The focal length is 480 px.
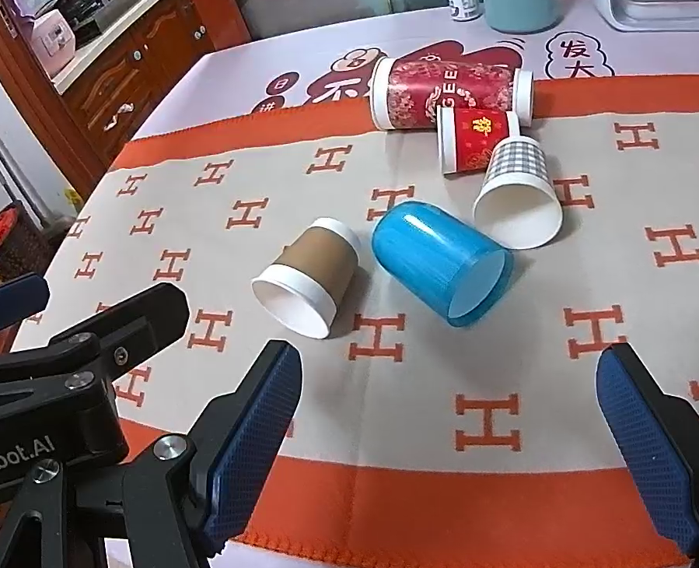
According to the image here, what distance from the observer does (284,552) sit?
1.054 ft

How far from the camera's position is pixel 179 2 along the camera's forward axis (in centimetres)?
180.2

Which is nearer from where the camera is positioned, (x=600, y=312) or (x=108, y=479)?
(x=108, y=479)

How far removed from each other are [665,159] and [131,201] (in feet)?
2.34

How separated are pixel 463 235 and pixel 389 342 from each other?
0.355 ft

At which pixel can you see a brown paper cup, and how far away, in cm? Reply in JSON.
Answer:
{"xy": [307, 280], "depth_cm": 38.3}

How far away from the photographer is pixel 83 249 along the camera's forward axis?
0.65 m

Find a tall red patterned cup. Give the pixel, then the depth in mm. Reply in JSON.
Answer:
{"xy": [452, 92], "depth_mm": 466}

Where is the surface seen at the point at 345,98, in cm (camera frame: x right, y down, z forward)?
(-1.2, -25.7, 63.5)

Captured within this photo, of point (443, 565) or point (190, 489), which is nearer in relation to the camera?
point (190, 489)

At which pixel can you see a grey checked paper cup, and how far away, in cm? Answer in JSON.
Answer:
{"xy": [517, 193], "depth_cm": 37.6}

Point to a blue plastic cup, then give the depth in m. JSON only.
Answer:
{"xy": [440, 259], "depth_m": 0.352}

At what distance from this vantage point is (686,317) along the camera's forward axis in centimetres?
30.8

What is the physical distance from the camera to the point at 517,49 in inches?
23.34

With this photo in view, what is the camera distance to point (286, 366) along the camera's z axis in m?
0.12

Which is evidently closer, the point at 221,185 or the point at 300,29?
the point at 221,185

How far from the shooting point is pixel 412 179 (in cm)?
49.8

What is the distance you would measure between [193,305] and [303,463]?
0.22m

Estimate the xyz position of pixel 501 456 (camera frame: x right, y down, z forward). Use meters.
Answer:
(0.102, 0.125, 0.311)

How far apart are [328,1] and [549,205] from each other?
718mm

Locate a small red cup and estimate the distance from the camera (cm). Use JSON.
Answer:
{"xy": [475, 139], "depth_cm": 42.8}

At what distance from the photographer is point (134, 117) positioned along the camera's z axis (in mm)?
1652
